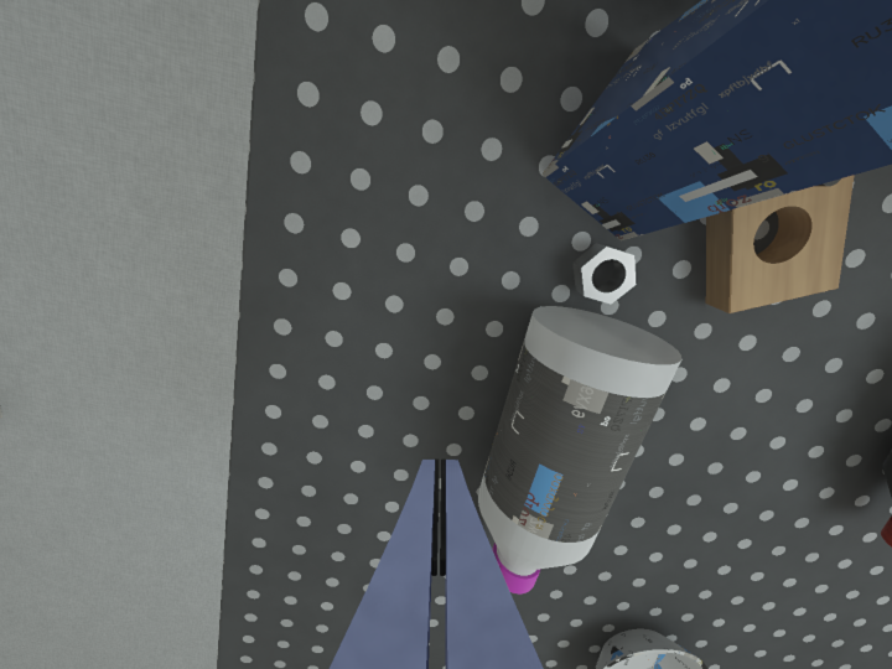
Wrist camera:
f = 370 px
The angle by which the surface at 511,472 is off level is 57°.
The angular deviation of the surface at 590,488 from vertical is 84°.
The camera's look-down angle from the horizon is 68°.
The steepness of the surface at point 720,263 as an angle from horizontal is 90°.
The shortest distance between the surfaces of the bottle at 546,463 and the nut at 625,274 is 0.4 inches.
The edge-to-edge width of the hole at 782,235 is 1.0 inches.
